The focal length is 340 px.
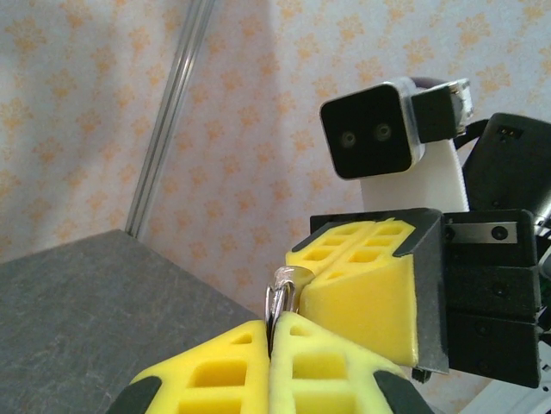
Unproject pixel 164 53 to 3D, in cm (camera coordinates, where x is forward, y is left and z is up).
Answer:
(76.2, 24.1, 35.0)

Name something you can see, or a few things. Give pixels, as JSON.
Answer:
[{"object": "silver keyring", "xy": [285, 289]}]

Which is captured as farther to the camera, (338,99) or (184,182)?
(184,182)

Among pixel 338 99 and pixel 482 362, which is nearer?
pixel 482 362

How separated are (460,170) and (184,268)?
0.847m

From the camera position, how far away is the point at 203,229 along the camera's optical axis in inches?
34.86

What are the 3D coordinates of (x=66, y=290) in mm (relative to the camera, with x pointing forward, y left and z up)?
(634, 387, -156)

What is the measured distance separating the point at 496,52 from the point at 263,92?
0.455 m

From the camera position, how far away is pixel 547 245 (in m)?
0.215

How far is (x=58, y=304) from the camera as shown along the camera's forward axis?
597 mm

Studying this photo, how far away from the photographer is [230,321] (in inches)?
29.25

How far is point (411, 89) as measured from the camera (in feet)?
0.501

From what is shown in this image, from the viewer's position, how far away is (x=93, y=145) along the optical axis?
71.1cm

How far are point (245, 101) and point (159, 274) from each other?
45.2 cm

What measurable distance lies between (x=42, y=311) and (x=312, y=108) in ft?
2.103

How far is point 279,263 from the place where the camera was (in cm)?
82.5

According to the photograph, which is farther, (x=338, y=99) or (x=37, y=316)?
(x=37, y=316)

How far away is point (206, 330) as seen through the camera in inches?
26.81
